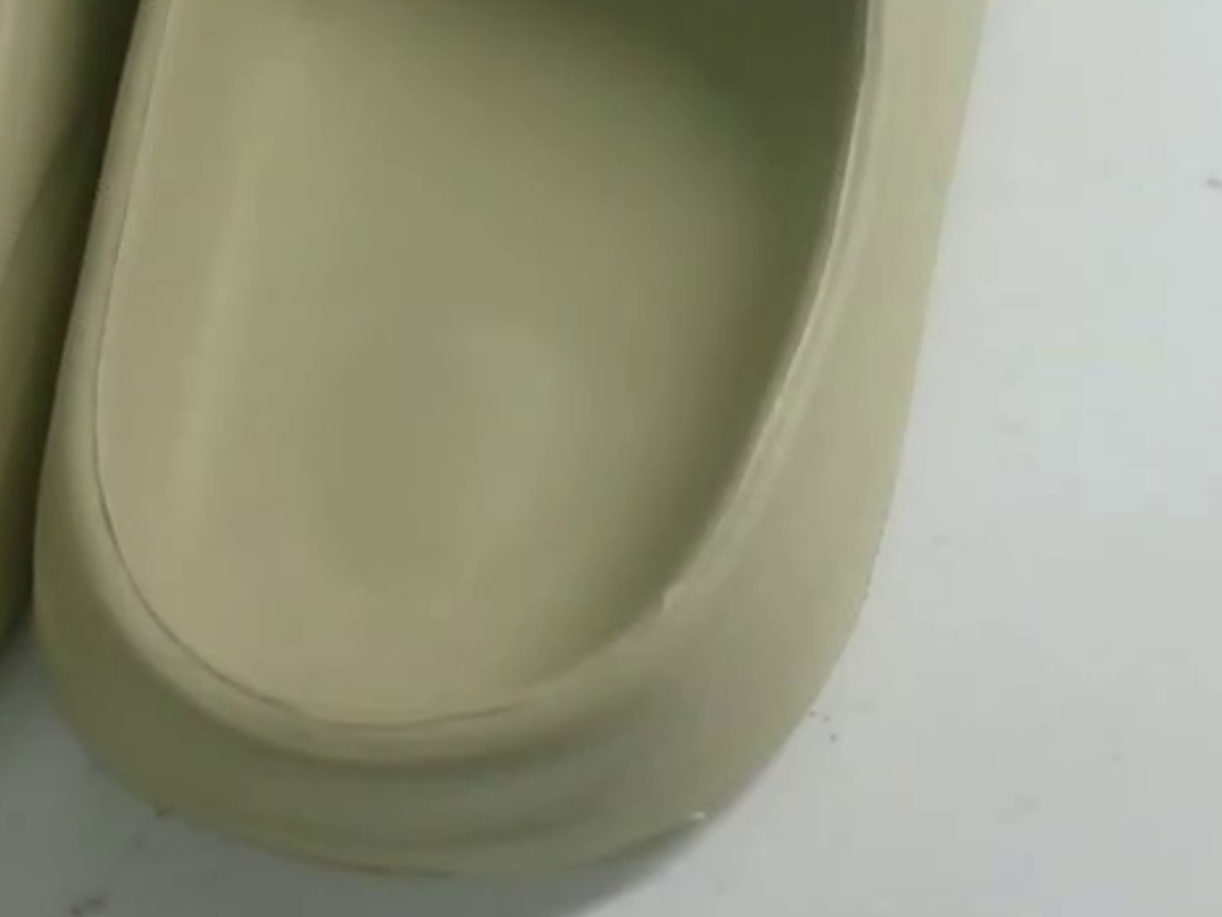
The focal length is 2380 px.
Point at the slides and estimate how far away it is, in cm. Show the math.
Position in the image: (499, 138)
Opposite edges: (122, 86), (942, 226)
Span in the image = √((942 − 122)² + (226 − 86)²) = 832 px
Actual span ≈ 9.7 cm
Distance = focal length × actual span / span in the image = 2380 × 9.7 / 832 = 27.7 cm
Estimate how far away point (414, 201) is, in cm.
29.2
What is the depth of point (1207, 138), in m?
0.334
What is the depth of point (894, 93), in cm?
27.5
